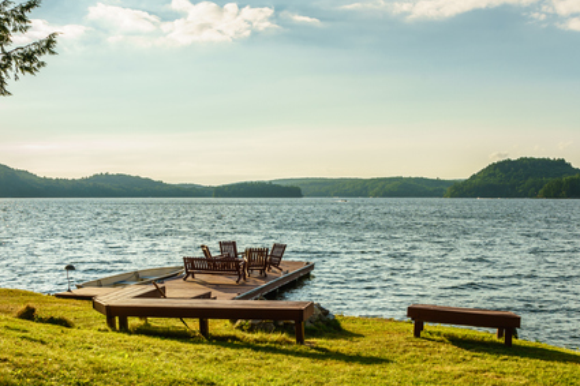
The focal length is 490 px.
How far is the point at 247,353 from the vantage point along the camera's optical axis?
8.60 meters

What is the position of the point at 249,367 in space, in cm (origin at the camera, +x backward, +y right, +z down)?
(-760, -64, 275)

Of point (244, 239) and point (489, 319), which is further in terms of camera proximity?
point (244, 239)

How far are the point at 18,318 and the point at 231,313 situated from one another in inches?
172

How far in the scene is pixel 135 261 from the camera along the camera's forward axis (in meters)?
36.0

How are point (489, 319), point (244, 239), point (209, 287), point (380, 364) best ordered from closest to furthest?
point (380, 364), point (489, 319), point (209, 287), point (244, 239)

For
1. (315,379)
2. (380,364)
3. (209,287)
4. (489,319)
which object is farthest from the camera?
(209,287)

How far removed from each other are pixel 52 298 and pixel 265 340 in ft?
31.9

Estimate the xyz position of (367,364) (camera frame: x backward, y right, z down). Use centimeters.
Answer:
(-829, 135, 297)

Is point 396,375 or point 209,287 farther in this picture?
point 209,287

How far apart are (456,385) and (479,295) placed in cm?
1713

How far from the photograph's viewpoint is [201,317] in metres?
9.73

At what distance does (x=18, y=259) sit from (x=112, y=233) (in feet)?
71.4

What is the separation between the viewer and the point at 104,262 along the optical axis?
1387 inches

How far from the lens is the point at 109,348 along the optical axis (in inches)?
312

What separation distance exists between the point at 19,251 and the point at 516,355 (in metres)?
42.3

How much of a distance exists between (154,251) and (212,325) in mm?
31727

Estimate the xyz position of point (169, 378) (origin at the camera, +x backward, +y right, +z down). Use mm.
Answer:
(-6341, -1562, 2430)

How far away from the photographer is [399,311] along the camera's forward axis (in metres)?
19.6

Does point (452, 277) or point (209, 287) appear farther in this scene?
point (452, 277)

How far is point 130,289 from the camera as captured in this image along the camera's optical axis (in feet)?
42.7

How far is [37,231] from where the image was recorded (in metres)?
62.0

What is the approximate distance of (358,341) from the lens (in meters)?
10.4
